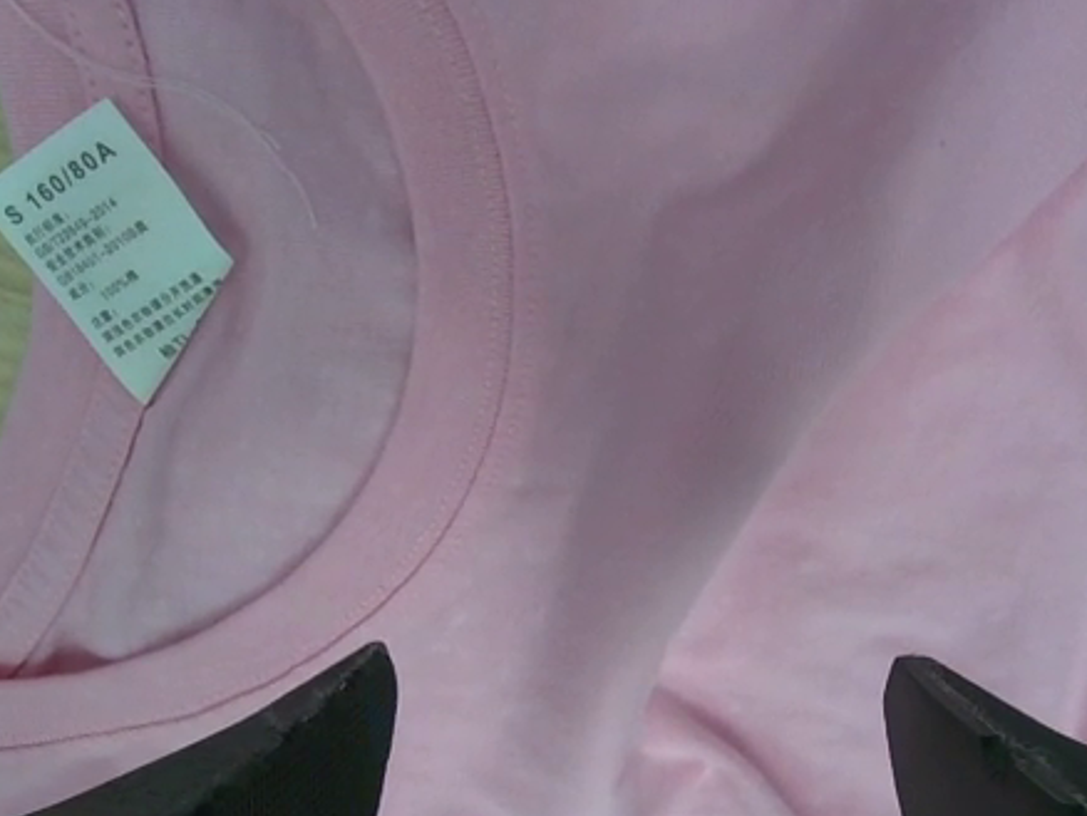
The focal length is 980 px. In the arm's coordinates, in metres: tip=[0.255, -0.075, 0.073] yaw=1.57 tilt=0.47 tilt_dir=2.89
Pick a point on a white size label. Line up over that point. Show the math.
White size label: at (98, 217)
Where the gripper would land: (612, 519)
Offset right in the image ≈ -0.089 m
Offset up in the image ≈ 0.062 m
Image right, in the arm's axes = (cos(yaw), sin(yaw)) = (cos(1.57), sin(1.57)) = (0.001, 1.000)
Image up, in the arm's axes = (-sin(yaw), cos(yaw)) = (-1.000, 0.001)
Move = offset right × image right + offset up × image up = -0.089 × (0.001, 1.000) + 0.062 × (-1.000, 0.001) = (-0.062, -0.089) m
New position = tip + move = (0.255, -0.075) + (-0.062, -0.089) = (0.193, -0.164) m
Length of the move = √((-0.062)² + (-0.089)²) = 0.108 m
Lined up already (within 0.02 m)? 0.108 ≥ 0.02, so no
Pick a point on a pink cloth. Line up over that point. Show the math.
Pink cloth: at (743, 328)
Where the gripper would land: (612, 519)
Offset right in the image ≈ 0.026 m
Offset up in the image ≈ 0.040 m
Image right, in the arm's axes = (cos(yaw), sin(yaw)) = (cos(1.57), sin(1.57)) = (0.001, 1.000)
Image up, in the arm's axes = (-sin(yaw), cos(yaw)) = (-1.000, 0.001)
Move = offset right × image right + offset up × image up = 0.026 × (0.001, 1.000) + 0.040 × (-1.000, 0.001) = (-0.040, 0.026) m
New position = tip + move = (0.255, -0.075) + (-0.040, 0.026) = (0.215, -0.049) m
Length of the move = √((-0.040)² + 0.026²) = 0.048 m
Lined up already (within 0.02 m)? 0.048 ≥ 0.02, so no
